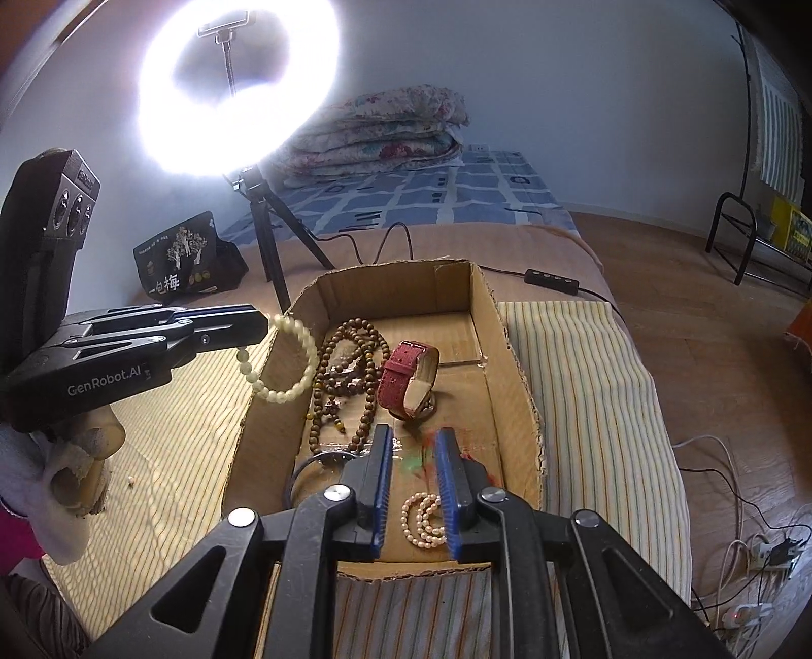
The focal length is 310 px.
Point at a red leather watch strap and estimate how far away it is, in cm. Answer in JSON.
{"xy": [409, 378], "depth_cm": 20.7}
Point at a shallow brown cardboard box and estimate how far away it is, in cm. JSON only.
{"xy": [508, 355], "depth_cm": 20.7}
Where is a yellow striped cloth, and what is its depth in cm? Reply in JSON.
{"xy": [584, 386], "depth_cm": 24.1}
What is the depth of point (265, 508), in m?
0.175
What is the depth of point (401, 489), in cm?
20.0
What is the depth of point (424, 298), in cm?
32.2
